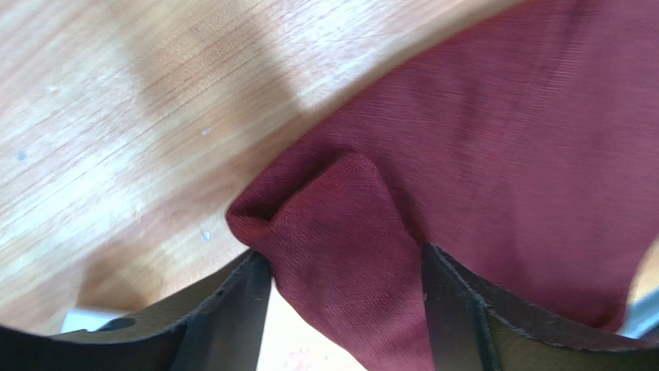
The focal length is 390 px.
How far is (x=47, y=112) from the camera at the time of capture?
126 mm

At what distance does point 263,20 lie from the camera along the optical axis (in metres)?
0.130

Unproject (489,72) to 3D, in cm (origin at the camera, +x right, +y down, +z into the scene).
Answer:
(6.5, -4.6, 15.5)

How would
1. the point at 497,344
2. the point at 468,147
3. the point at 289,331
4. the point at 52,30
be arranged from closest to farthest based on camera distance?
1. the point at 497,344
2. the point at 52,30
3. the point at 468,147
4. the point at 289,331

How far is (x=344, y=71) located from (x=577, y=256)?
18.9 cm

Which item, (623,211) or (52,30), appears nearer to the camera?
(52,30)

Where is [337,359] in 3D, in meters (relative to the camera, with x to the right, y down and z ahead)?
(0.005, 0.101, 0.220)

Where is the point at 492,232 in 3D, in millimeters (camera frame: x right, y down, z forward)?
(86, 25, 201)

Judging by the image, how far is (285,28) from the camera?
0.133 metres

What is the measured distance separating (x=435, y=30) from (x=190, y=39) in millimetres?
87

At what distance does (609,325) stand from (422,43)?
0.254 meters

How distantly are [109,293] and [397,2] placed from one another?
159mm

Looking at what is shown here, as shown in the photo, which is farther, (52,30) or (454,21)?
(454,21)

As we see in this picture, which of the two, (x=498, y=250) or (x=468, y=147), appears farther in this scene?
(x=498, y=250)

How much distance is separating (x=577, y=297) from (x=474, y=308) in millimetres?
217

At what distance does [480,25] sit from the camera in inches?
5.86

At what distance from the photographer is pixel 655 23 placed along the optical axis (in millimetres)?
166

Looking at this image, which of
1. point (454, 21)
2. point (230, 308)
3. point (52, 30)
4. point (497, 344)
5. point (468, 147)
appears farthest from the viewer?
point (468, 147)

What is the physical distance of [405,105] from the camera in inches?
6.03

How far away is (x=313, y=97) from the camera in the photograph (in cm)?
14.6

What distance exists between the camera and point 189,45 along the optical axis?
0.128 meters

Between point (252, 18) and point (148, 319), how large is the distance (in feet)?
0.316

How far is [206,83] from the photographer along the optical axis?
13.4 centimetres
